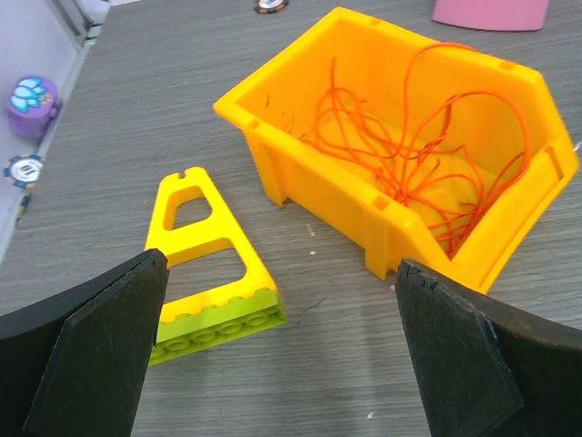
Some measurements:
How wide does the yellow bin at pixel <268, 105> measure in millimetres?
126 mm.

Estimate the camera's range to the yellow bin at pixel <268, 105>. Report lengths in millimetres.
259 mm.

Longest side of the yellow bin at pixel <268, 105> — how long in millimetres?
180 mm.

